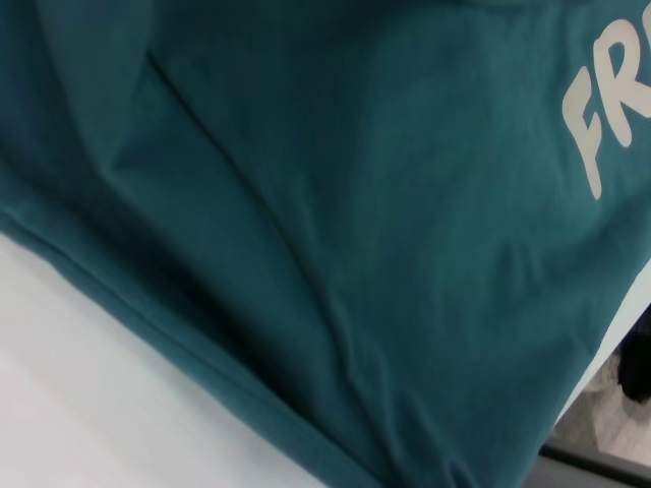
- Where along the depth axis is point (48,416), counting from the camera?
(1) 12.1 inches
(2) 6.6 inches
- (2)
